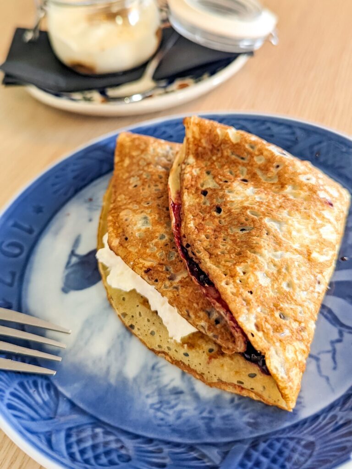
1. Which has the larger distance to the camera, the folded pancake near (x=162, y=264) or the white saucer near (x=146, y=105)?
The white saucer.
